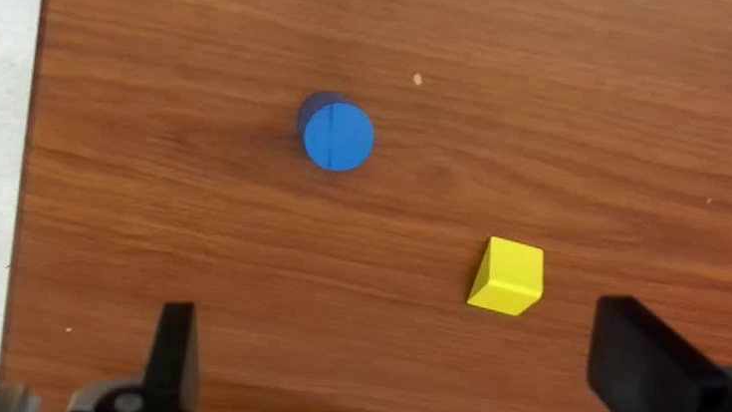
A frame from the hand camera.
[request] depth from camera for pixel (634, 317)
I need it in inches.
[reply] ~6.0 inches.
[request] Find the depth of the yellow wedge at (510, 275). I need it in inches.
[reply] ~15.7 inches.
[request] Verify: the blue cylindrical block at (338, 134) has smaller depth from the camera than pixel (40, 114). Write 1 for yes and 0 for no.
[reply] 1
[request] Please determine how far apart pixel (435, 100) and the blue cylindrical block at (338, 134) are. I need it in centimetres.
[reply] ~8.8 centimetres.
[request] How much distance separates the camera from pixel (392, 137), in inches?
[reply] ~15.4 inches.
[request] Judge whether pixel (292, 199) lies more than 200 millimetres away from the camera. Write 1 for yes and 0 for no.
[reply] 1
